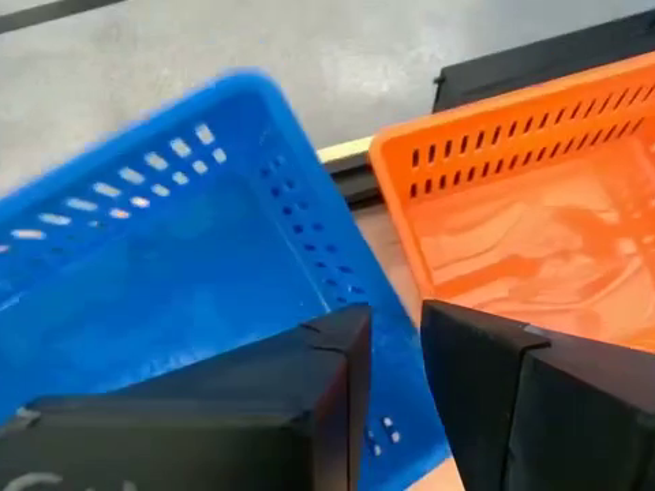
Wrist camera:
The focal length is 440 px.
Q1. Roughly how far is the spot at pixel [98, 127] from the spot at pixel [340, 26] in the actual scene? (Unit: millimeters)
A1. 681

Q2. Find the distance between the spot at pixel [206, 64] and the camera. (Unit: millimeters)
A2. 1171

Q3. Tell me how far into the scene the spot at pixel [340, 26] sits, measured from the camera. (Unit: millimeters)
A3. 1172

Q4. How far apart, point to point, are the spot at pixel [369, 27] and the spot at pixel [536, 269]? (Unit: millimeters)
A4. 1124

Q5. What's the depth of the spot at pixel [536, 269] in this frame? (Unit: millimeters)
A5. 208

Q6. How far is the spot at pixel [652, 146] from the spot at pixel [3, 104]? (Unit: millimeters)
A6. 1476

